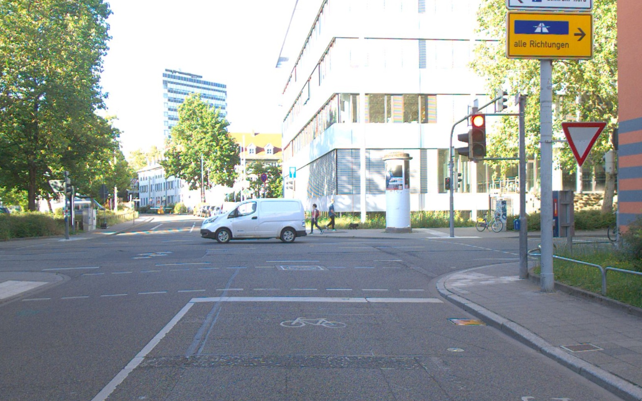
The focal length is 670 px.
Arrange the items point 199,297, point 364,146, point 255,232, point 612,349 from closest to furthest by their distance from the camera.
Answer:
point 612,349 → point 199,297 → point 255,232 → point 364,146

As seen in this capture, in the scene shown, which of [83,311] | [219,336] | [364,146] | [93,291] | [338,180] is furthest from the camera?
[338,180]

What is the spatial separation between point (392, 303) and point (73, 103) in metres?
29.1

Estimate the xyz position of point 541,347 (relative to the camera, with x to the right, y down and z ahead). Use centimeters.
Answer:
(255, 162, 768)

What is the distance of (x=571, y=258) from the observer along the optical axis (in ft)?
43.0

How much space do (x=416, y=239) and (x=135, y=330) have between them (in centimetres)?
2132

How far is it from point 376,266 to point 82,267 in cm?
793

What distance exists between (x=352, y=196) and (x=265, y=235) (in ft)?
64.5

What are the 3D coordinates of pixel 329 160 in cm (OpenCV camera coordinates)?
(65, -289, 5065)

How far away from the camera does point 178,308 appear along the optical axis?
10408mm

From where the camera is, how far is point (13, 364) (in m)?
6.98

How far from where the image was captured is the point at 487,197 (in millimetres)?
48446

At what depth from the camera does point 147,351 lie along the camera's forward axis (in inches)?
286

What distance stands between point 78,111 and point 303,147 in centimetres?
3504

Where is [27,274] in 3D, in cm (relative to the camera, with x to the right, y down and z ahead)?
(-739, 177, 1673)

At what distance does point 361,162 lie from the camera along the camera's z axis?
47437 mm

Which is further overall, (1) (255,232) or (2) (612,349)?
(1) (255,232)

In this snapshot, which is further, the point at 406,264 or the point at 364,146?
the point at 364,146

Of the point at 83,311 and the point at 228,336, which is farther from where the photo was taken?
the point at 83,311

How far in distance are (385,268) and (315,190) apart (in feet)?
140

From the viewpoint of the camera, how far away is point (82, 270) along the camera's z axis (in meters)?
17.4

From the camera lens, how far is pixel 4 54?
1192 inches

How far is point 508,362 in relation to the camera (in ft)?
22.5
